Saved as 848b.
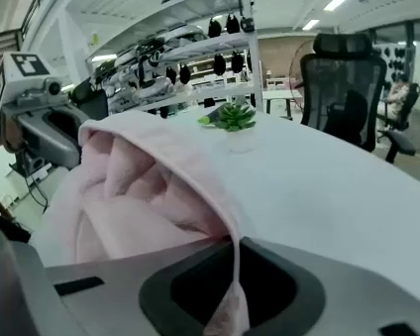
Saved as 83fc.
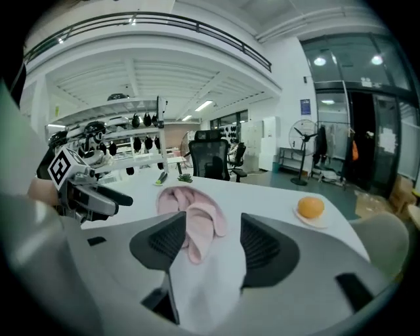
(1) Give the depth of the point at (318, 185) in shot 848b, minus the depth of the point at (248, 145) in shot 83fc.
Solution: -315.1 cm
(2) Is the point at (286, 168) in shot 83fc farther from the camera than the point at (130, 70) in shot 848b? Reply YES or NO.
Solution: YES
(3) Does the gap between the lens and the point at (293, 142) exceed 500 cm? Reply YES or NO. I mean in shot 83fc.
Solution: NO
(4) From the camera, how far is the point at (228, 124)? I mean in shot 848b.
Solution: 23.5 cm
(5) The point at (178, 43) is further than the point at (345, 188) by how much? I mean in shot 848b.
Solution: 89.5 cm
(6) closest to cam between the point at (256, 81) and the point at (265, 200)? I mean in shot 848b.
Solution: The point at (265, 200)
